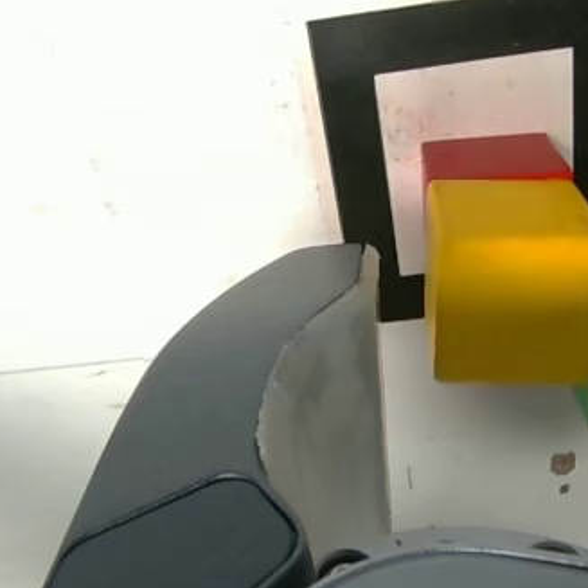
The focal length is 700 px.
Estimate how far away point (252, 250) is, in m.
0.248
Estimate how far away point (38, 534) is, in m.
0.318
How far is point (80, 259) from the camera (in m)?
0.251
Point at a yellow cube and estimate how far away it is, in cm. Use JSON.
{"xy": [520, 252], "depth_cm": 16.0}
